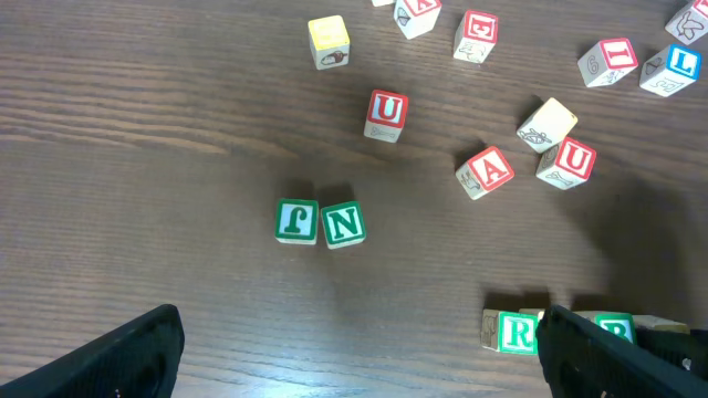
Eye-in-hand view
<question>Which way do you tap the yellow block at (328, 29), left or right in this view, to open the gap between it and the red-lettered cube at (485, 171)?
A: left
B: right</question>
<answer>A: left</answer>
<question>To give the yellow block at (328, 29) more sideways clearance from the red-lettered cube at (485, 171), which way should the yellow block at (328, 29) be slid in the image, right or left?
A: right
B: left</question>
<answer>B: left</answer>
